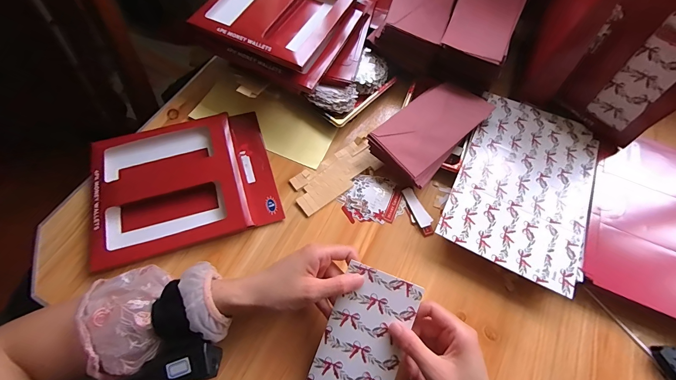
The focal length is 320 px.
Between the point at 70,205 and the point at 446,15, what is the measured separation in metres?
0.609

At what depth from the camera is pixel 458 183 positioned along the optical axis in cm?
44.1

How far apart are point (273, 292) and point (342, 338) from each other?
9.0 centimetres

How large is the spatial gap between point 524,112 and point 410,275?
0.325 meters

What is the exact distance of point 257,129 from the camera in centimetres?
50.4

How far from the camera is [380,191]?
0.459 metres

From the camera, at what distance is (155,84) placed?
3.476 ft

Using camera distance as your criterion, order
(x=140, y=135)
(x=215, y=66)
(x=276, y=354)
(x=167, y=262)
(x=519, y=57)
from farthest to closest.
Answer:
(x=519, y=57) → (x=215, y=66) → (x=140, y=135) → (x=167, y=262) → (x=276, y=354)

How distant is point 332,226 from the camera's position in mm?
435

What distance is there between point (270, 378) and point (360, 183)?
26.6 centimetres

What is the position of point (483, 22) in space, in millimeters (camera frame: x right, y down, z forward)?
(227, -262, 498)

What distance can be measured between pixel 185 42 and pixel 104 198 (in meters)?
0.825

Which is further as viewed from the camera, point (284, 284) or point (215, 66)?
point (215, 66)

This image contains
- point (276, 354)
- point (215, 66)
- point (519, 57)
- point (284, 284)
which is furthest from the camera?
point (519, 57)

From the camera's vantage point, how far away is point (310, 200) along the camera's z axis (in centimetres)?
44.8

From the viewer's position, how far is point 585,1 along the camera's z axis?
0.406m

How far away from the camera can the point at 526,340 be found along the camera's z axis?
1.255ft

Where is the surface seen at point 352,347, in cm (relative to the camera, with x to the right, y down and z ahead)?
(1.5, 16.7, 33.8)

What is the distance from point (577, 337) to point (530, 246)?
0.117 metres

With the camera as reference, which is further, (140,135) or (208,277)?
(140,135)

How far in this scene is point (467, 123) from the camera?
46.8 centimetres

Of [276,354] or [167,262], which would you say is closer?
[276,354]

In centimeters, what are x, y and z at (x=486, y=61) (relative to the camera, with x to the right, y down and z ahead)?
(21.9, -19.0, 47.0)
